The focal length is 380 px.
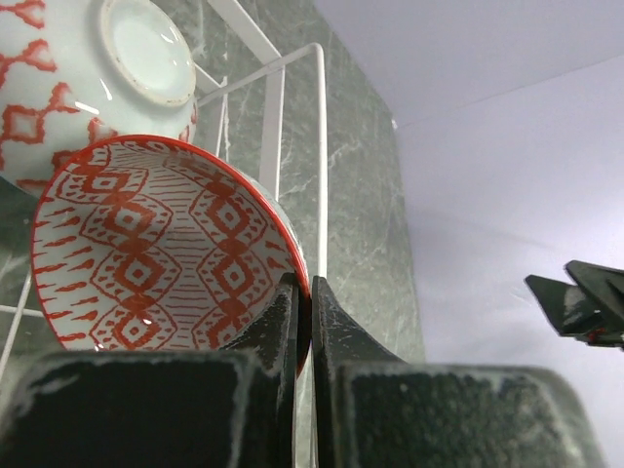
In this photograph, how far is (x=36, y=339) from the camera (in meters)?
0.20

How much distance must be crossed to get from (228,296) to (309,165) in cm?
34.3

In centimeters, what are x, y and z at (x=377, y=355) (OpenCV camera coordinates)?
(1.4, 2.5, 8.0)

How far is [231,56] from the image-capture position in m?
0.39

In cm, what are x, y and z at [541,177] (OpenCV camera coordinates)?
(48.4, -12.3, 79.2)

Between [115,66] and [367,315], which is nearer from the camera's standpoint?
[115,66]

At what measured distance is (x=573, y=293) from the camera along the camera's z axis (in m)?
0.47

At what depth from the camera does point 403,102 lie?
0.90 m

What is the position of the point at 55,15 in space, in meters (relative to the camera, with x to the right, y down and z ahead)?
(-0.096, -0.083, 0.142)

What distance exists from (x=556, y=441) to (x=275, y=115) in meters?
0.22

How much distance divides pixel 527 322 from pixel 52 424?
2.850 feet

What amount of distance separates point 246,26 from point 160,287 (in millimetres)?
159

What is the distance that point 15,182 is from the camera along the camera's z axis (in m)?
0.16

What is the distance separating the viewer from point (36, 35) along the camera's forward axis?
0.459 feet

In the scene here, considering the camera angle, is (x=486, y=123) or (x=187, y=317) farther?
(x=486, y=123)

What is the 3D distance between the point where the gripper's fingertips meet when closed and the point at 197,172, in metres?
0.07

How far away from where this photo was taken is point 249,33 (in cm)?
23.0

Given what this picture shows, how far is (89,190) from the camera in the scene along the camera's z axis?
160 millimetres

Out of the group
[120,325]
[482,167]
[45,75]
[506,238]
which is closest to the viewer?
[45,75]

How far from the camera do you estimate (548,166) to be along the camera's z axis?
2.593 ft

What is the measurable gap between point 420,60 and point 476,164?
0.27 meters

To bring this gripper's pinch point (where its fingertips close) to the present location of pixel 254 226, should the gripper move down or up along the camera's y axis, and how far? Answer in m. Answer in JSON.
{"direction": "up", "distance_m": 0.023}

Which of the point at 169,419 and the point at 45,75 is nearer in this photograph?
the point at 169,419

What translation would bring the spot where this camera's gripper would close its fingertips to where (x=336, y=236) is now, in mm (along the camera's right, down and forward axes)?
(35, -19, 382)

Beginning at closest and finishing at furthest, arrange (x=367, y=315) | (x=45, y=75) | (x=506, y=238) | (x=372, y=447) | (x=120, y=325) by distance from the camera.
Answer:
(x=372, y=447), (x=45, y=75), (x=120, y=325), (x=367, y=315), (x=506, y=238)

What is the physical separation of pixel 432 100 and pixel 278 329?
91.9cm

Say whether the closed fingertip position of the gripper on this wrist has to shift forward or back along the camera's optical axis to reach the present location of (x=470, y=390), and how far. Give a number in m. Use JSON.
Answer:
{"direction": "back", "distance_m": 0.116}
